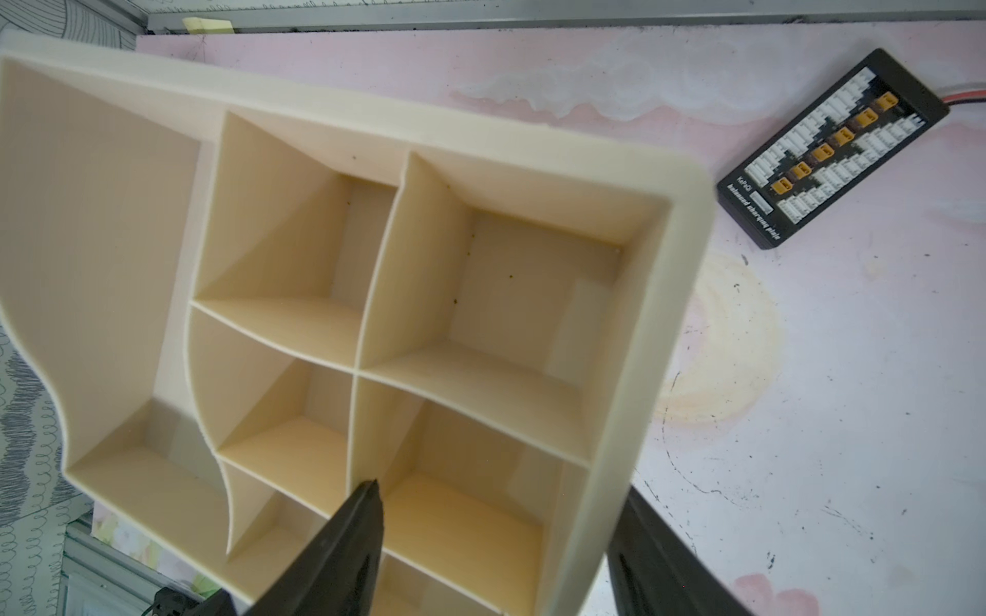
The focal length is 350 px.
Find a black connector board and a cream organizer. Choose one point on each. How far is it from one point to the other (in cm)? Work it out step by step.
Black connector board: at (871, 114), depth ~ 26.1 cm
Cream organizer: at (395, 324), depth ~ 9.3 cm
Difference across the image ~ 34.4 cm
Depth difference = 26.1 - 9.3 = 16.8 cm
Straight-line distance = sqrt(difference across the image**2 + depth difference**2) = sqrt(34.4**2 + 16.8**2) = 38.3 cm
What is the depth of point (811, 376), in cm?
29.0
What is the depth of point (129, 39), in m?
0.509
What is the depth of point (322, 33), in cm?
41.0
